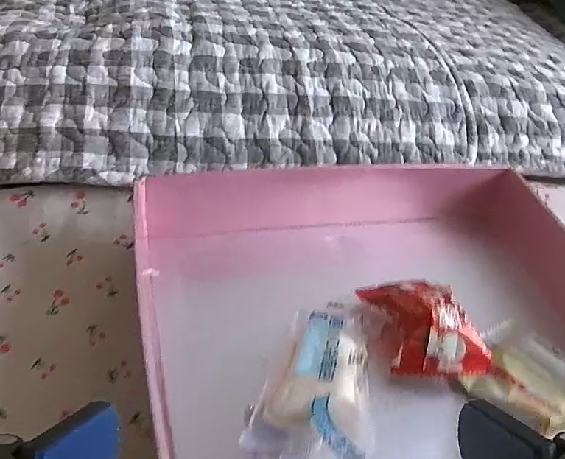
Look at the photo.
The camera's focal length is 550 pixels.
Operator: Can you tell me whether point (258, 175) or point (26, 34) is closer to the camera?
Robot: Point (258, 175)
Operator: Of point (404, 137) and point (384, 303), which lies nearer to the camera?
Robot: Point (384, 303)
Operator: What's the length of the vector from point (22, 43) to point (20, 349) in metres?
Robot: 0.236 meters
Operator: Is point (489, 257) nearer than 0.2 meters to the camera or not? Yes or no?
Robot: No
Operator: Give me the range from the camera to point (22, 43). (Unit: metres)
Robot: 0.361 meters
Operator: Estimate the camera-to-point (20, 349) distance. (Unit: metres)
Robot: 0.254 meters
